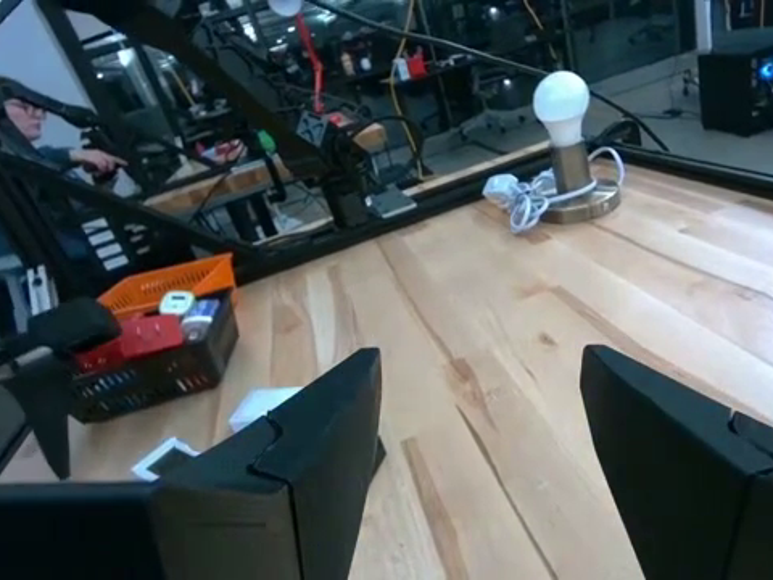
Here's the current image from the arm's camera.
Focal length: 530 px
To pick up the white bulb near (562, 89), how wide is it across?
0.058 m
